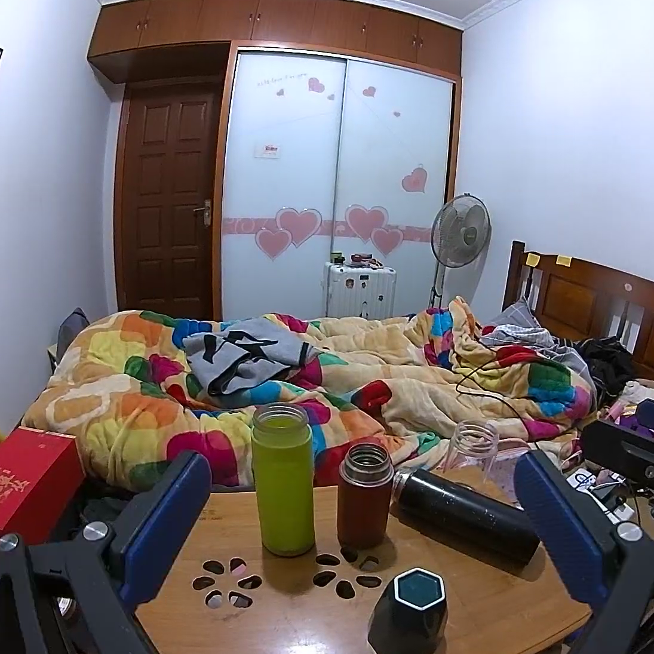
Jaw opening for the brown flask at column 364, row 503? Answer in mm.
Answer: 55 millimetres.
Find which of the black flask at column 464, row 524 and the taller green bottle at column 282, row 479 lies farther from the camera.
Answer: The black flask.
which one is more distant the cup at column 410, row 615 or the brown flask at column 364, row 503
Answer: The brown flask.
